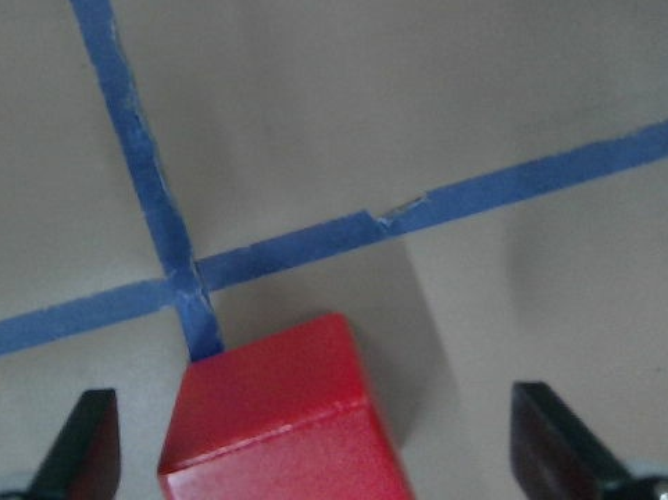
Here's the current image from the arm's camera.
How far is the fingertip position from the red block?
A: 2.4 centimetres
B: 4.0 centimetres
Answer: A
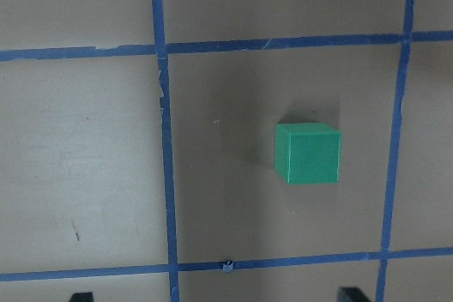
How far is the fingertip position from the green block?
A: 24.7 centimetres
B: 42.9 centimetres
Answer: A
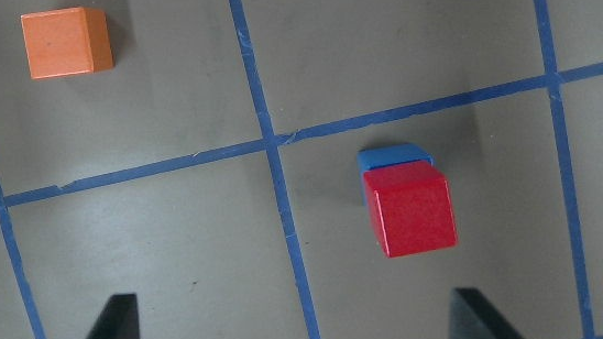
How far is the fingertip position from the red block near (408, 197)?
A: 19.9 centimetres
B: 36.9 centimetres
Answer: A
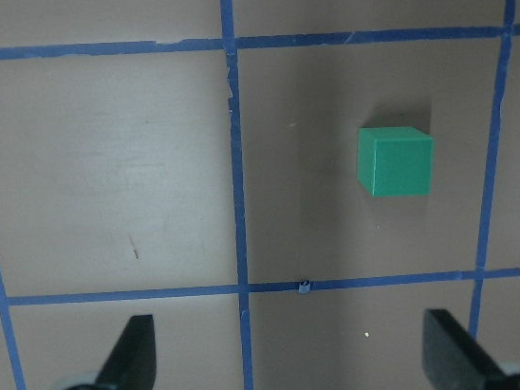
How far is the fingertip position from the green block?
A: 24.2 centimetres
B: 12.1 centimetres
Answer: A
